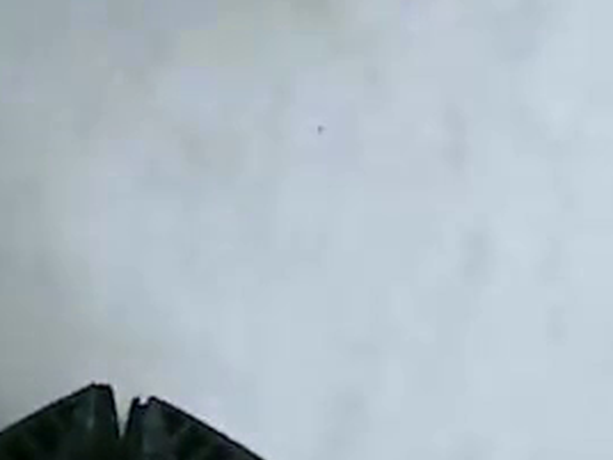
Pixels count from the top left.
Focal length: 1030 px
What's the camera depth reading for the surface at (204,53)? ~16.1 cm
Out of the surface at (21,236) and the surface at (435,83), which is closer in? the surface at (21,236)
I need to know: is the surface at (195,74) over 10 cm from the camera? yep
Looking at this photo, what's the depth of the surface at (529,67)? ~18.1 cm
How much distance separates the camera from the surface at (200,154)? ~16.0 cm
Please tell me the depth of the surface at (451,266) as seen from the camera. ~17.4 cm
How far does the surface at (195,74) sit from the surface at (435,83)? ~4.1 cm
